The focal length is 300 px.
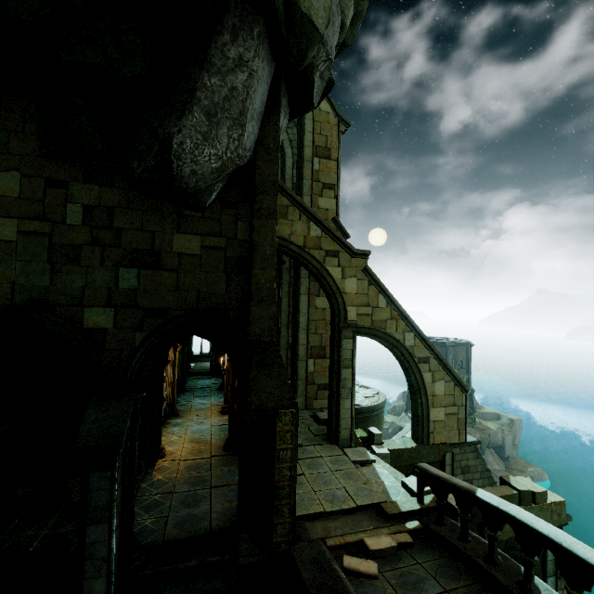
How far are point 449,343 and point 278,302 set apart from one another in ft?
102

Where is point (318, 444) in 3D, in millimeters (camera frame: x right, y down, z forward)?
(824, 5561, 11227)

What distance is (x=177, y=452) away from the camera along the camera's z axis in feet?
34.1

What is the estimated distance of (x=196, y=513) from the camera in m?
7.37

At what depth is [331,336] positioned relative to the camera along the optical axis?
38.7 ft

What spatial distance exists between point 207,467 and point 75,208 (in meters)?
8.32

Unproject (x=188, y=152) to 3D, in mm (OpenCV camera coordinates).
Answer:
(-2014, -2688, 5531)

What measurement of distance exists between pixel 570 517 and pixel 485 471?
4328 millimetres

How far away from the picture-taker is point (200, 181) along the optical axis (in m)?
5.73

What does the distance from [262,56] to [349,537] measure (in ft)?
34.7

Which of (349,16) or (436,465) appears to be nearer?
(349,16)

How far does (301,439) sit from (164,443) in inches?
203

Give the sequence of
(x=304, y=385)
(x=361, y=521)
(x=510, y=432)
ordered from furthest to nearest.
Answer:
(x=510, y=432)
(x=304, y=385)
(x=361, y=521)

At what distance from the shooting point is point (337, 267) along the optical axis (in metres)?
11.5

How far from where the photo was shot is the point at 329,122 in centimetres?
1623

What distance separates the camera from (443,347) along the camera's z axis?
35.9m

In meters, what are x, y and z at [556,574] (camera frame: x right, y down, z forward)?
(7.67, 8.19, 8.78)

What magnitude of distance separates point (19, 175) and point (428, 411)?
14.6 meters

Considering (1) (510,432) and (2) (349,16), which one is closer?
(2) (349,16)

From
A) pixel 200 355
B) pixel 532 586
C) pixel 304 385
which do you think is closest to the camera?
pixel 532 586

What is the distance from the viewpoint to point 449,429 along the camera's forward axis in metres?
12.7

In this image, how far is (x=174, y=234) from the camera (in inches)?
246

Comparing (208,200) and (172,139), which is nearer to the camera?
(172,139)
